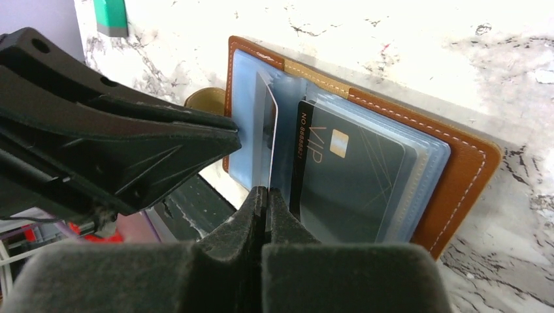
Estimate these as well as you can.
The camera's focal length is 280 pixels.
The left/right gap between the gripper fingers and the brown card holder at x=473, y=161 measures 7.2 cm to the right.
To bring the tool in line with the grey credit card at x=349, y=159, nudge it right.
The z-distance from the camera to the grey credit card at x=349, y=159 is 12.9 cm.
